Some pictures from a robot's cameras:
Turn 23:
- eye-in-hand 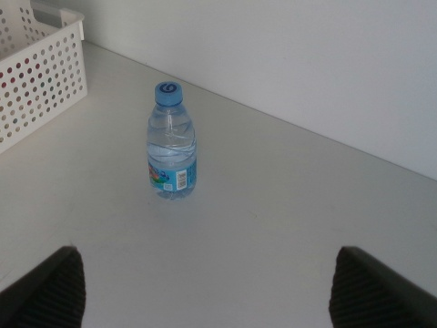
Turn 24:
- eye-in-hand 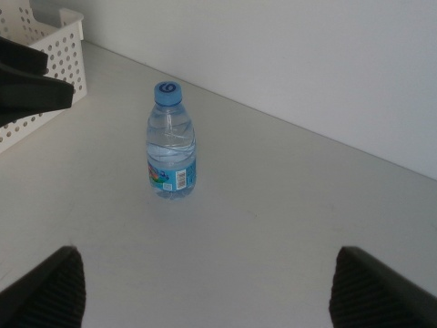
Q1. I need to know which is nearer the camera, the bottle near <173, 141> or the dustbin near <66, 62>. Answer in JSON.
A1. {"estimate": "bottle"}

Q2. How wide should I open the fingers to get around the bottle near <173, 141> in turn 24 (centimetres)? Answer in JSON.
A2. {"estimate_cm": 5.8}

